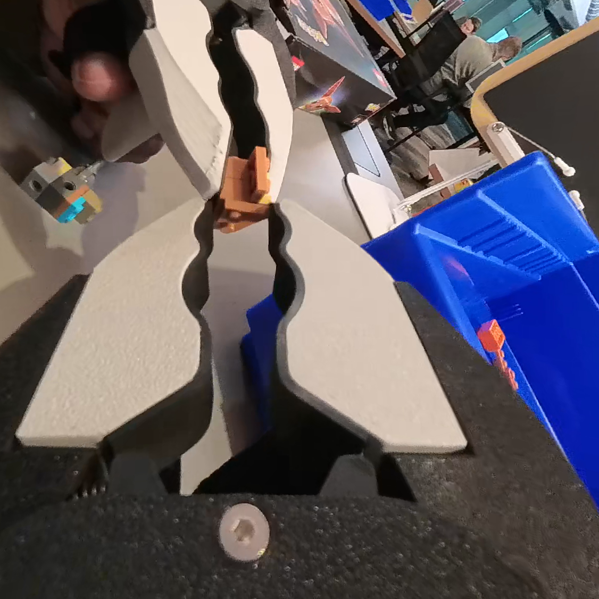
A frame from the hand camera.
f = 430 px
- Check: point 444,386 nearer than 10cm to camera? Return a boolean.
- true
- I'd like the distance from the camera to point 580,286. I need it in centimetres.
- 40.0cm
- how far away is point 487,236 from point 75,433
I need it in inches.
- 8.7in
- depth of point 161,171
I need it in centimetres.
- 26.7cm
